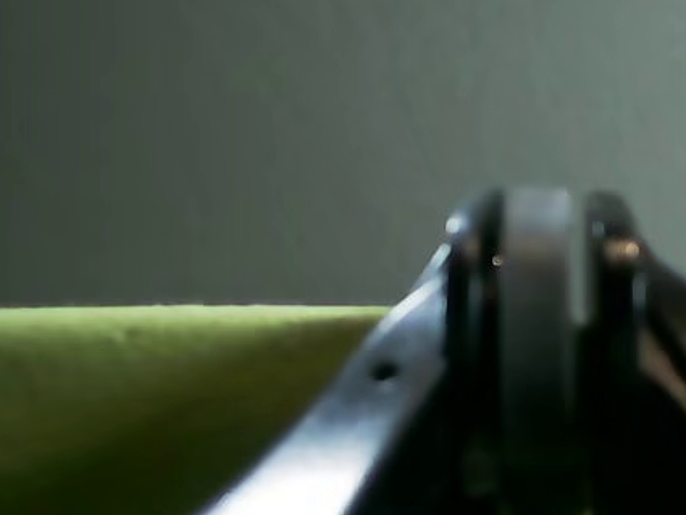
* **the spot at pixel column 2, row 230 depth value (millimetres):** 527
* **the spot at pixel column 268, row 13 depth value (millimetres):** 411
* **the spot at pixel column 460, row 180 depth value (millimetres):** 431
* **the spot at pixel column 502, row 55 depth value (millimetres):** 389
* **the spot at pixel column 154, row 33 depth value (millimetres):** 433
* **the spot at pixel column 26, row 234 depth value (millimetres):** 524
